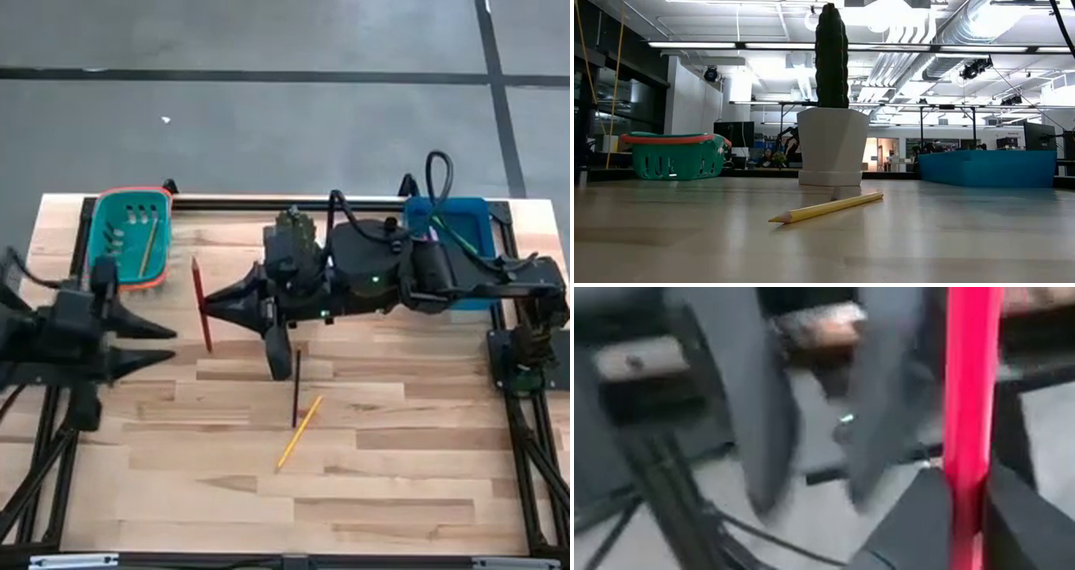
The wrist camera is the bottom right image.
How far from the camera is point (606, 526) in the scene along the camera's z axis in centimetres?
311.0

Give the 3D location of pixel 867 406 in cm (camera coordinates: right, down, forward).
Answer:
(1.2, -0.6, 16.4)

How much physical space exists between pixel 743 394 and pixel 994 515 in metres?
0.102

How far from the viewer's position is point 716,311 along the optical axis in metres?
0.186

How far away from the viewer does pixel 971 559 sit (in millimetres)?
98

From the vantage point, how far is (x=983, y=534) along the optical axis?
9.3 centimetres

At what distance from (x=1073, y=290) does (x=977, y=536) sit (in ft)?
0.362

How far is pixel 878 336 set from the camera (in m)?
0.170

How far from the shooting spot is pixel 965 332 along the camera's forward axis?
87 millimetres

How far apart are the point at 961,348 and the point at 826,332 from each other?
0.110 metres

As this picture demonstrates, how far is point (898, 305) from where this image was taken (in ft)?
0.570

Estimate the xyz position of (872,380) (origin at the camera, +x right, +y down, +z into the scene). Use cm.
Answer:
(1.3, -1.3, 16.6)

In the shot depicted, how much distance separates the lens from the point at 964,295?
0.281 feet

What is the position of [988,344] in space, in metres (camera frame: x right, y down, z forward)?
(0.024, -0.012, 0.088)

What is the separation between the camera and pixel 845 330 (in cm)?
19.3
